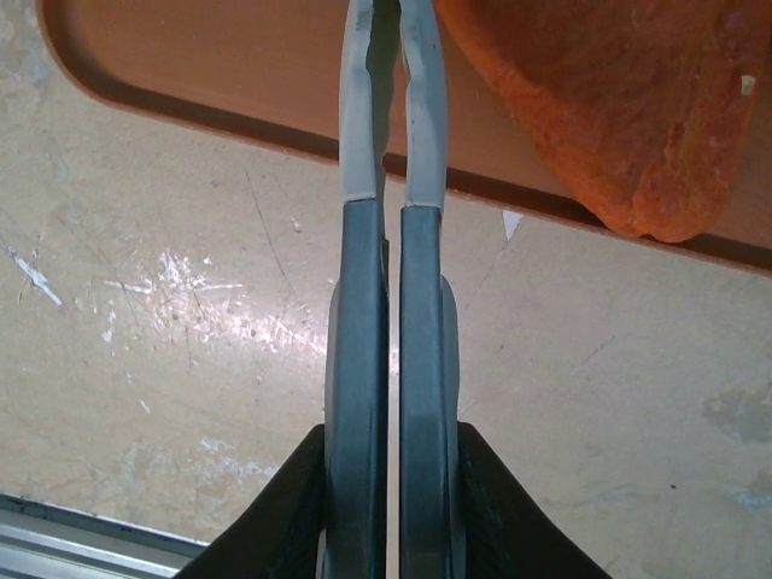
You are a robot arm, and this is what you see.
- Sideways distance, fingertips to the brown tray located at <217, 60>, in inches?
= left 3.0
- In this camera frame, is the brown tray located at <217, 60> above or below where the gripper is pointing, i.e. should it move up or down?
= up
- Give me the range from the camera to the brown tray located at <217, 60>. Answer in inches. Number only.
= 7.8
